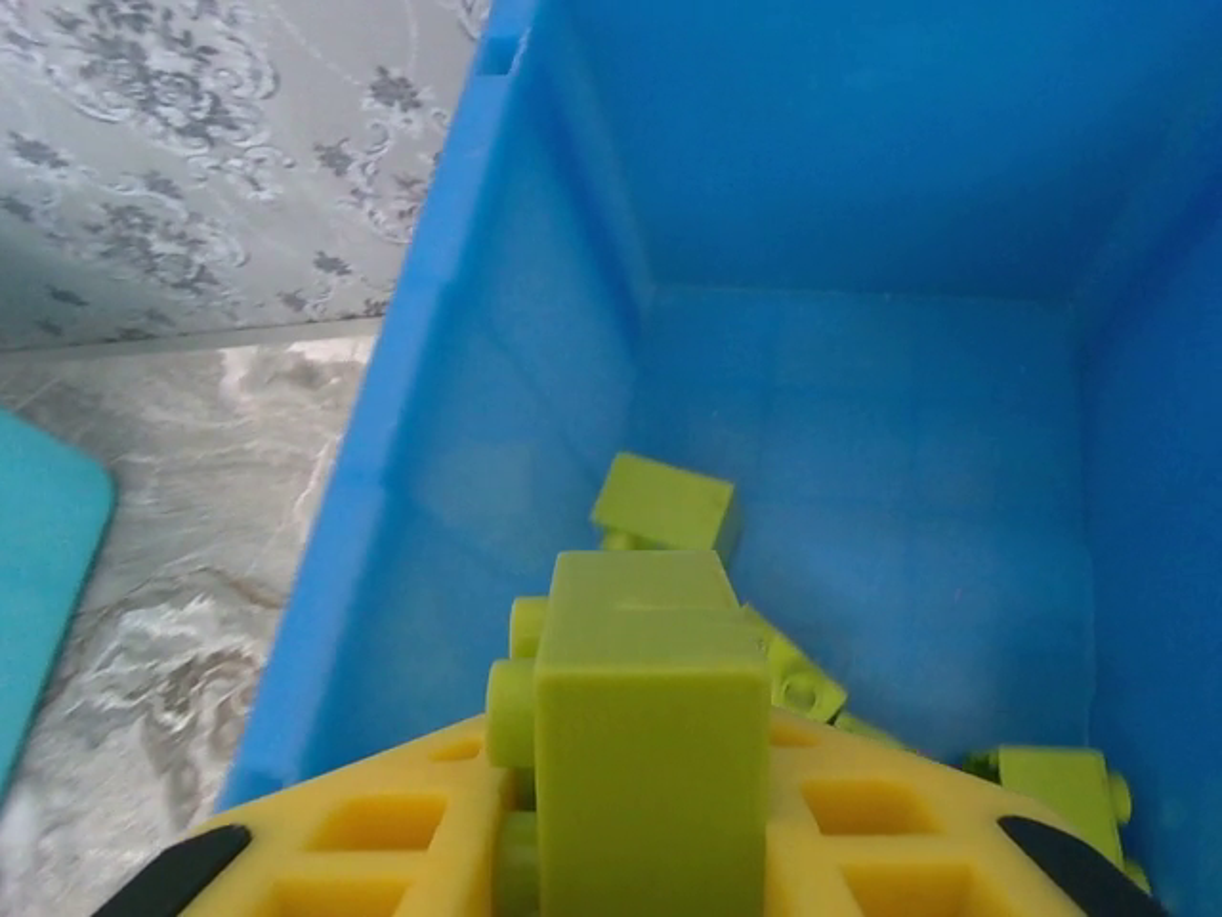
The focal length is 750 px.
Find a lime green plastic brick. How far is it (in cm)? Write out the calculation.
Position in the image: (655, 505)
Edge pixels: (597, 499), (738, 513)
Size in pixels = √((738 − 597)² + (513 − 499)²) = 142 px
True size ≈ 3.5 cm
Distance = focal length × true size / size in pixels = 750 × 3.5 / 142 = 18.5 cm
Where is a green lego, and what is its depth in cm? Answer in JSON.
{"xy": [638, 705], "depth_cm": 5.8}
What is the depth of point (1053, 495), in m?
0.194
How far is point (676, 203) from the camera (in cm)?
20.5
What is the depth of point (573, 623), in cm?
6.7
